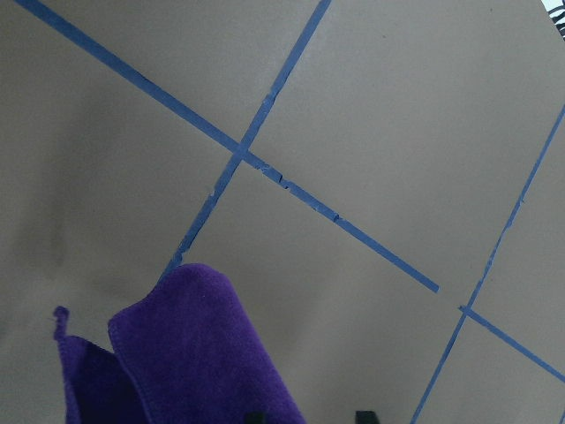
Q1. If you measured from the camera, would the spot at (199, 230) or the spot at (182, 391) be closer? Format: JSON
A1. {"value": "spot at (182, 391)"}

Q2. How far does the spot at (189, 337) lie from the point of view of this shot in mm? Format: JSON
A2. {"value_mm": 251}

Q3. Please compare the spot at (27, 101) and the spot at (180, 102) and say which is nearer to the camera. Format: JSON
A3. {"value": "spot at (27, 101)"}

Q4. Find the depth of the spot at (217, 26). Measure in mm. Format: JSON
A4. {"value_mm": 341}

